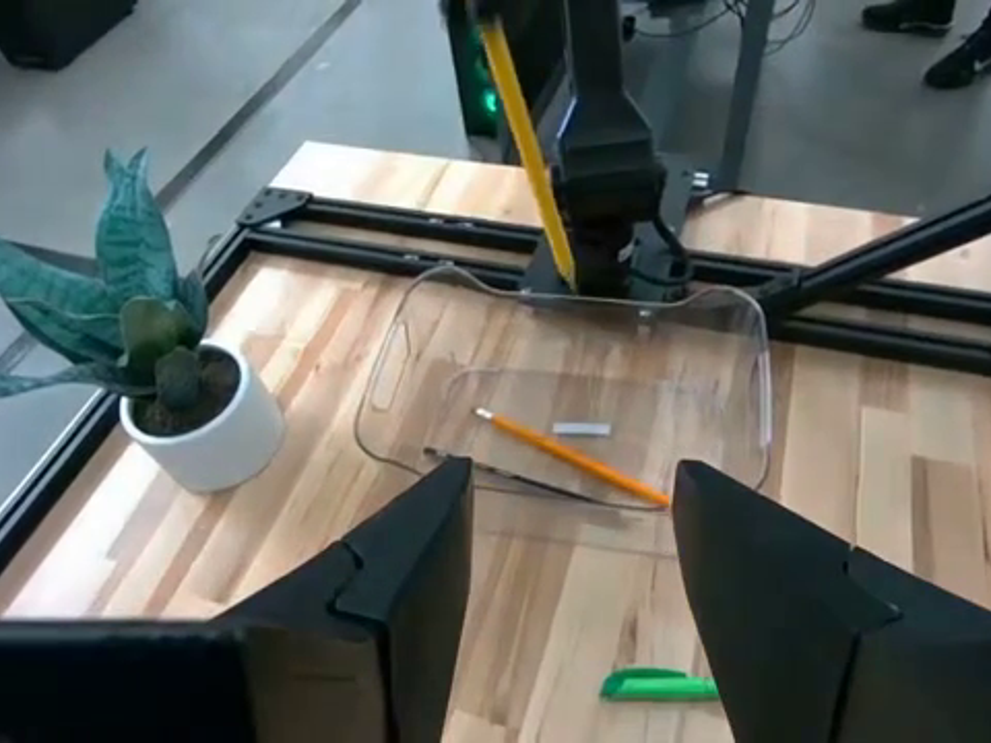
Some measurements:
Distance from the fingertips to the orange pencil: 16.6 inches.
